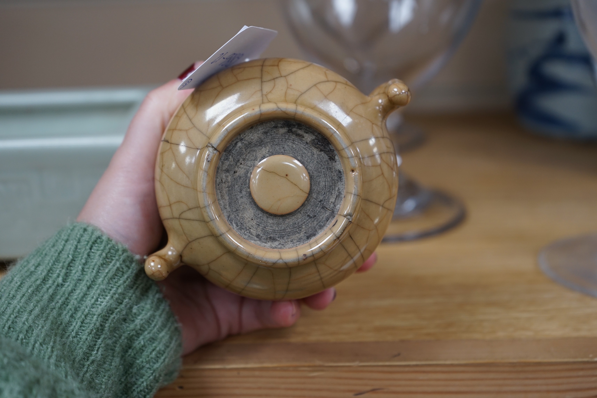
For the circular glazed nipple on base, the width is 1.1 in.
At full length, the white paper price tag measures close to 2.2 in.
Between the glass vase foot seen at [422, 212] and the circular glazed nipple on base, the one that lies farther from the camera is the glass vase foot.
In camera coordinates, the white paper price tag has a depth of 15.8 in.
